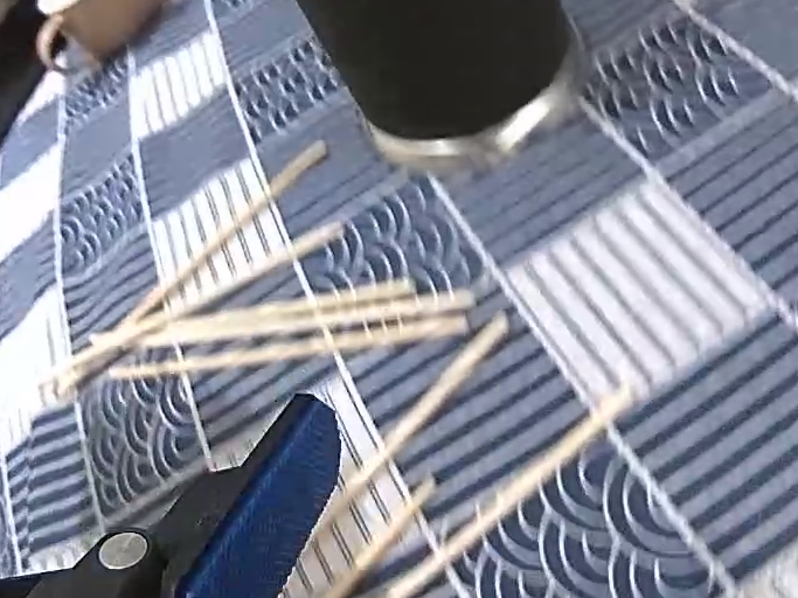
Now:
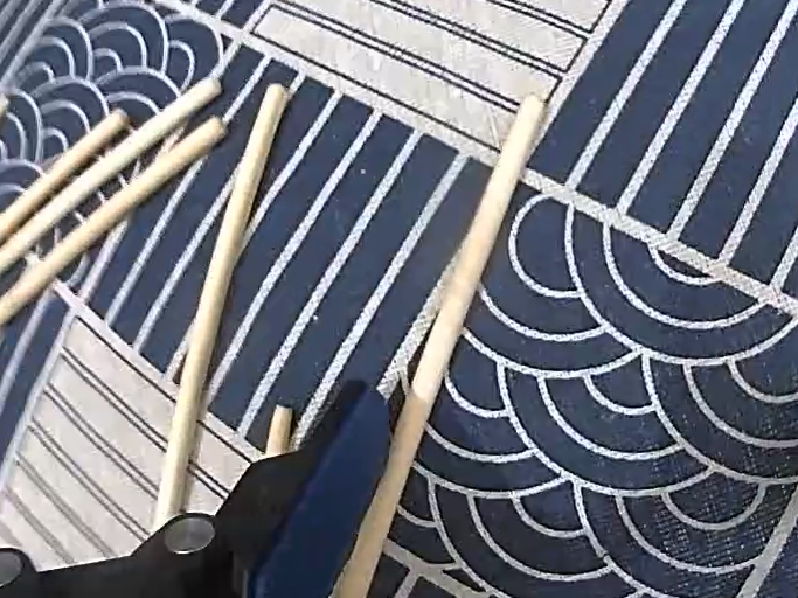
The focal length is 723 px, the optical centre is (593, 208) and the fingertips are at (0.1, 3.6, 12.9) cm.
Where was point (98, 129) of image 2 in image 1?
[395, 282]
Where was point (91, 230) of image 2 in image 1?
[371, 340]
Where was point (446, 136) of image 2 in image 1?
[582, 393]
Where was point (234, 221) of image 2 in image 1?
[450, 382]
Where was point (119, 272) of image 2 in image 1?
[379, 375]
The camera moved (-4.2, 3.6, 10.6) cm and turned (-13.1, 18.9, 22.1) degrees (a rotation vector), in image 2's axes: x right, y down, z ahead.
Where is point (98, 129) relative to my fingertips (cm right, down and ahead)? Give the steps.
In image 1: (395, 282)
Lens distortion: too large to triangulate
Estimated depth ≈ 14.0 cm
Right of the camera ≈ -11.6 cm
Down from the camera ≈ -1.9 cm
From the fingertips = (right, down, depth) - fingertips = (-11.6, -1.9, 14.0) - (0.1, 3.6, 12.9) = (-11.7, -5.5, 1.1) cm
Between the fingers? no
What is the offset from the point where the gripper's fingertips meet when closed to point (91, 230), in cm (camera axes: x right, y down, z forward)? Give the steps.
In image 1: (371, 340)
Lens distortion: too large to triangulate
Estimated depth ≈ 13.5 cm
Right of the camera ≈ -11.4 cm
Down from the camera ≈ 0.5 cm
From the fingertips = (right, down, depth) - fingertips = (-11.4, 0.5, 13.5) - (0.1, 3.6, 12.9) = (-11.5, -3.1, 0.6) cm
Between the fingers? no
